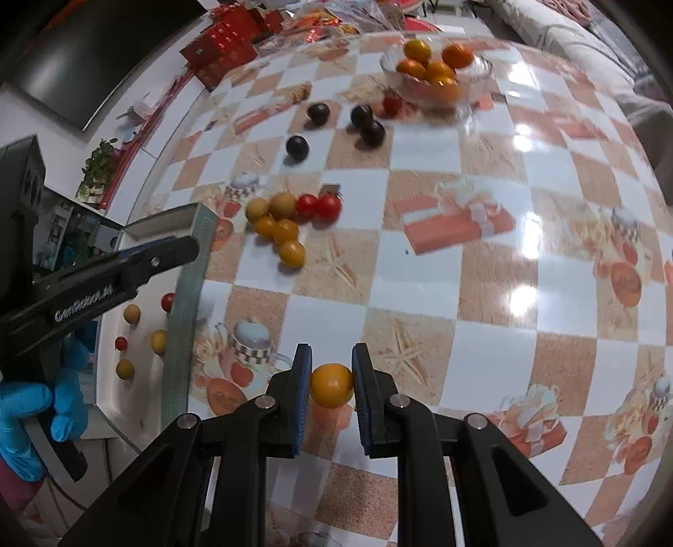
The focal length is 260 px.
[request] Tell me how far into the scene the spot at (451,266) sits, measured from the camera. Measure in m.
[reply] 0.178 m
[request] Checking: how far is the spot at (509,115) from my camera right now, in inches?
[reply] 7.3 in
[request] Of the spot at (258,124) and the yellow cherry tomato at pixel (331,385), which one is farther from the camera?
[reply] the spot at (258,124)
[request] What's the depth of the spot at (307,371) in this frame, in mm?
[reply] 98 mm
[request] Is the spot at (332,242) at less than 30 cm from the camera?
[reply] yep
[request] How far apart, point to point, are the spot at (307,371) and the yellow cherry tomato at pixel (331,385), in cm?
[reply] 1.5 cm
